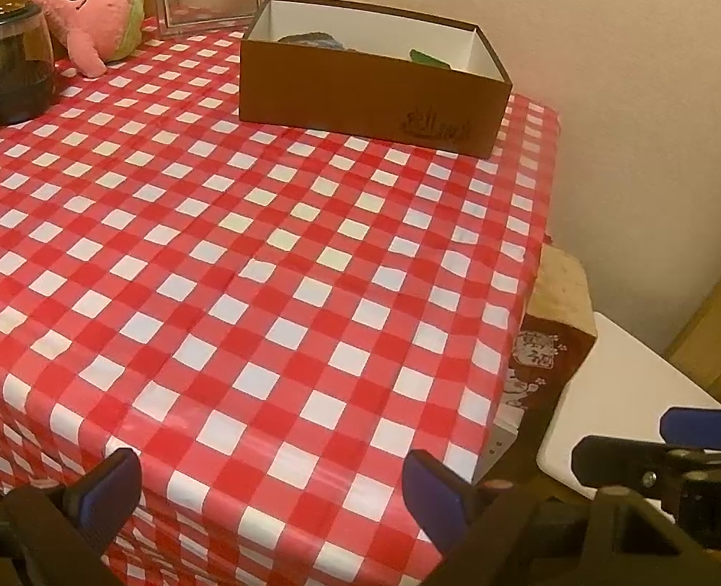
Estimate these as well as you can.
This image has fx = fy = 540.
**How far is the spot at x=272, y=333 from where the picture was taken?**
roughly 0.432m

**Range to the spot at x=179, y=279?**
roughly 0.457m

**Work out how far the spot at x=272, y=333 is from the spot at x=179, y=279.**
roughly 0.102m

